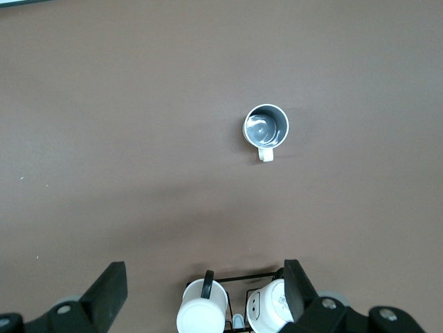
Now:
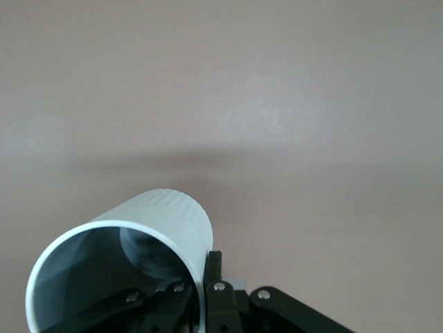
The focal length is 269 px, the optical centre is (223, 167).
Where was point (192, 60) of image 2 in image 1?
[236, 44]
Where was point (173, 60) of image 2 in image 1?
[223, 45]
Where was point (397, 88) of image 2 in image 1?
[386, 50]
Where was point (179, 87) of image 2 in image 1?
[228, 64]
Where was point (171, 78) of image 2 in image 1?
[222, 59]
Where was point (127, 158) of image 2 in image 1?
[193, 120]
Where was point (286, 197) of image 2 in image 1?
[313, 138]
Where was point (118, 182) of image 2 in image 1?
[188, 139]
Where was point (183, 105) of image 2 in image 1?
[232, 77]
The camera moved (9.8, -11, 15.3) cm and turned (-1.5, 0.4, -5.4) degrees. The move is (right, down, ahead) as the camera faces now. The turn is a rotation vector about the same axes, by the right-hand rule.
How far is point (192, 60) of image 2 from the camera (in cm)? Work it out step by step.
In image 1: (236, 44)
Lens distortion: small
With the camera's turn undone = (236, 44) rotated by (1.5, -0.4, 5.4) degrees = (246, 37)
Parallax in x = 246 - 192 = 54 px
Pixels from centre = 246 - 223 = 23 px
Depth = (focal length * move right - pixels from centre * move ahead) / parallax = (269 * 9.8 - 23 * 15.3) / 54 = (2636.2 - 351.9) / 54 = 2284.3 / 54 = 42.3 cm
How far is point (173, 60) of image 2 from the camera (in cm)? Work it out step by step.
In image 1: (223, 45)
Lens distortion: small
With the camera's turn undone = (223, 45) rotated by (1.5, -0.4, 5.4) degrees = (233, 37)
Parallax in x = 233 - 173 = 60 px
Pixels from centre = 233 - 223 = 10 px
Depth = (focal length * move right - pixels from centre * move ahead) / parallax = (269 * 9.8 - 10 * 15.3) / 60 = (2636.2 - 153) / 60 = 2483.2 / 60 = 41.4 cm
